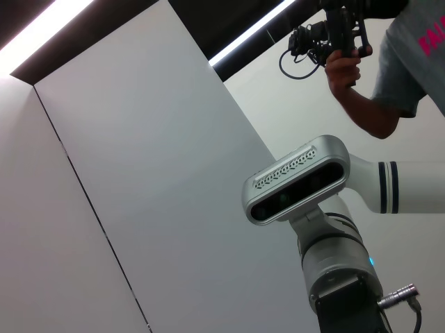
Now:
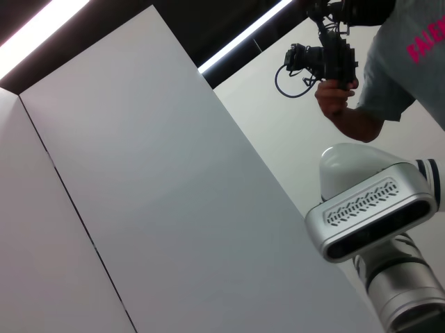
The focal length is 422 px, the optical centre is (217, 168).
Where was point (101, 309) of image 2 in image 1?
[112, 295]
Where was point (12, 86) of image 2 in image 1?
[27, 76]
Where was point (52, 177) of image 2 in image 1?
[65, 167]
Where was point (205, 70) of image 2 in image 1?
[216, 62]
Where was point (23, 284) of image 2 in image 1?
[37, 270]
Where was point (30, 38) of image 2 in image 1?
[45, 29]
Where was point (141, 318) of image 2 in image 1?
[150, 305]
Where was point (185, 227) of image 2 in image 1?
[195, 217]
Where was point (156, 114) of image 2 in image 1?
[167, 106]
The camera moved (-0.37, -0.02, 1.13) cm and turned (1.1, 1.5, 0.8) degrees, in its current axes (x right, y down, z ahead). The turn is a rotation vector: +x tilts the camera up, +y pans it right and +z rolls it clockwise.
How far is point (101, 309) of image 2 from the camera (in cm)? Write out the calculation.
Match in image 1: (112, 295)
Lens distortion: small
With the camera's turn undone = (112, 295) rotated by (-1.1, -1.5, -0.8) degrees = (101, 306)
Shift in y = 306 - 309 = -3 px, too small to triangulate
Depth: about 78.3 cm
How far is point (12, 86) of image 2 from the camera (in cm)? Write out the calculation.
Match in image 1: (27, 76)
Lens distortion: small
With the camera's turn undone = (27, 76) rotated by (-1.1, -1.5, -0.8) degrees = (13, 86)
Shift in x = 13 - 12 = 1 px, too small to triangulate
Depth: about 290.0 cm
